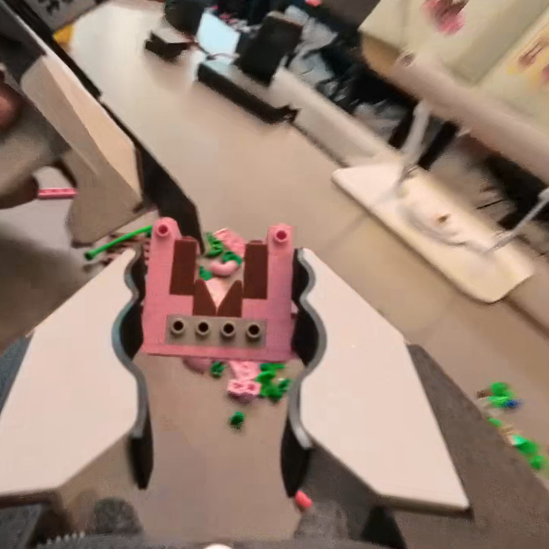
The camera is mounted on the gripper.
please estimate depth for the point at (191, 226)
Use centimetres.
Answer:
18.8 centimetres.
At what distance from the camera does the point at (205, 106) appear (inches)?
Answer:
20.2 inches.
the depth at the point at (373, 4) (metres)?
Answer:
0.434 metres.
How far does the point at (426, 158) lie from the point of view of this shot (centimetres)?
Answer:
206.3 centimetres.
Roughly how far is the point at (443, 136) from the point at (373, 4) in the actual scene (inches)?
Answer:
68.5 inches.
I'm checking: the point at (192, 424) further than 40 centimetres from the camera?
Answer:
No.
